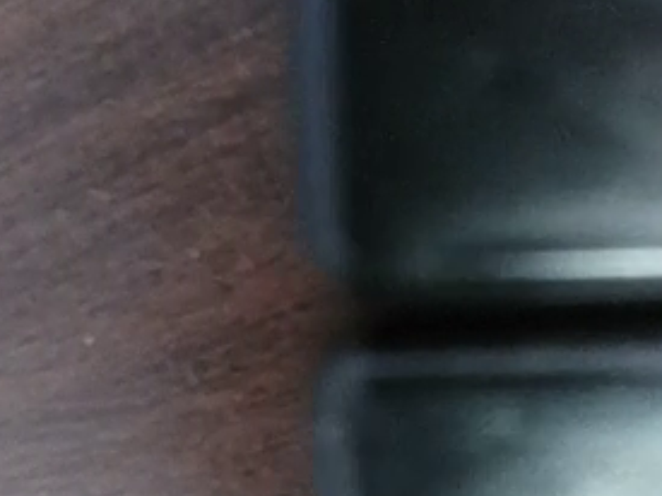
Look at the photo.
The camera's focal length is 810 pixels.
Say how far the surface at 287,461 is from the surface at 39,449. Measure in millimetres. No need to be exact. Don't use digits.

Thirty-six millimetres

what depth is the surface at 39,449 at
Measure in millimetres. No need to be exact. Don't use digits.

One hundred ten millimetres

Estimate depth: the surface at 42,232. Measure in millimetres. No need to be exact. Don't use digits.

One hundred four millimetres

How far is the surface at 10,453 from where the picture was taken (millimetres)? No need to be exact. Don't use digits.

One hundred ten millimetres

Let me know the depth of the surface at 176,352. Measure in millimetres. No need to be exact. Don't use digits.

One hundred seven millimetres

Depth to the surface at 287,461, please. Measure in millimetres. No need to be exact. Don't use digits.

One hundred ten millimetres

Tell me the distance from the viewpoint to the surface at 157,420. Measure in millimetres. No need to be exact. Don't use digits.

One hundred nine millimetres

